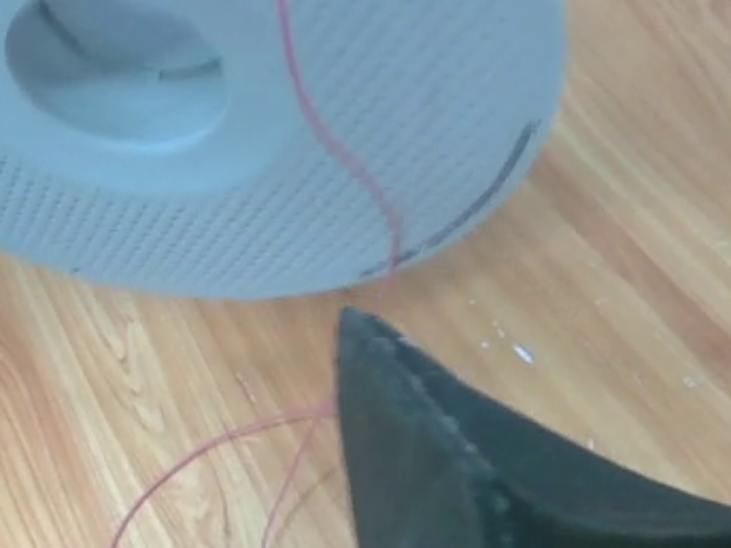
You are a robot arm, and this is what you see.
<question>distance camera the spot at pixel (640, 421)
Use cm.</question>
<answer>approx. 33.5 centimeters</answer>
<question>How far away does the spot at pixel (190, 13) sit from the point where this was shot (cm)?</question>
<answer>approx. 17.9 centimeters</answer>
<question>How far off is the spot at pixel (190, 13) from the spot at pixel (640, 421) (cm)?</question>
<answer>approx. 22.4 centimeters</answer>
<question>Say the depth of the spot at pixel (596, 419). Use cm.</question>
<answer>approx. 33.6 centimeters</answer>
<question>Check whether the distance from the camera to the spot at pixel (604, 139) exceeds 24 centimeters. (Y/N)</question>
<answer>Y</answer>
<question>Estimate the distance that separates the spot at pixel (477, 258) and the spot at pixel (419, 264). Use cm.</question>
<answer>approx. 2.2 centimeters</answer>
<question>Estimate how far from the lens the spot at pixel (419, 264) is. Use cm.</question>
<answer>approx. 36.8 centimeters</answer>
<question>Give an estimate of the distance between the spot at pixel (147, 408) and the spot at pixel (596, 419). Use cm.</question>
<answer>approx. 16.1 centimeters</answer>
